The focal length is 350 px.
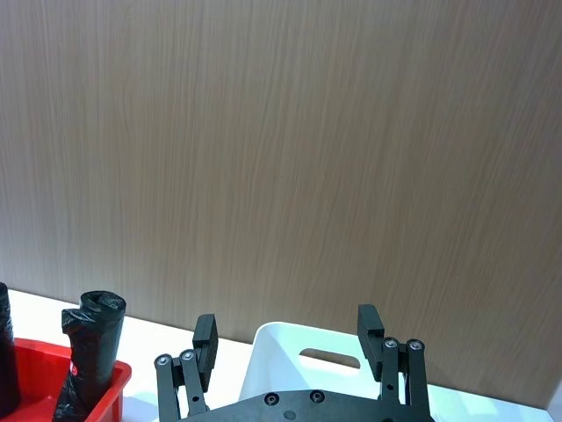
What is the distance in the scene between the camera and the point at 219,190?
1.591ft

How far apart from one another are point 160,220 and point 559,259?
544mm

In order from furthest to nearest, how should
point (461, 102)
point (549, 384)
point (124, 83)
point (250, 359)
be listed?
point (549, 384) → point (124, 83) → point (461, 102) → point (250, 359)

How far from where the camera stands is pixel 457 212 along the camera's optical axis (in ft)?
1.45

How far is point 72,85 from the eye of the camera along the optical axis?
18.65 inches

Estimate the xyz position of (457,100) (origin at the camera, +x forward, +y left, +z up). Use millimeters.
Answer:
(403, -209, 130)

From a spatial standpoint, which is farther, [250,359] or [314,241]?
[314,241]

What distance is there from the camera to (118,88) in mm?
465

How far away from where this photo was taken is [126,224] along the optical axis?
1.724 feet

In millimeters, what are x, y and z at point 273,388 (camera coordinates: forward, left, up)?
(452, 8, -232)

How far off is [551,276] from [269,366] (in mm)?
384

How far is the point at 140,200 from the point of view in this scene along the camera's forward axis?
20.03 inches

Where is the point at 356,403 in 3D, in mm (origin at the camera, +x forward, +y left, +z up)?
(101, -23, -57)

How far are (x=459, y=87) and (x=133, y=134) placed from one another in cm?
42.2

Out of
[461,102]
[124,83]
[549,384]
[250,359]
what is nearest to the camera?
[250,359]

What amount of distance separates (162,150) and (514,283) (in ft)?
1.68

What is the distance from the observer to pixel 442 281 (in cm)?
47.3

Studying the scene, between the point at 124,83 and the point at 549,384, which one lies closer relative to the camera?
the point at 124,83

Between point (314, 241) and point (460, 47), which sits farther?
point (314, 241)

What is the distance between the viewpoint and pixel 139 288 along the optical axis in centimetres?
55.8

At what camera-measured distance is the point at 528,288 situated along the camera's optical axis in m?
0.46

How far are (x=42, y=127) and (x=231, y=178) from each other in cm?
29.0

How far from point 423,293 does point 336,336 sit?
0.487ft
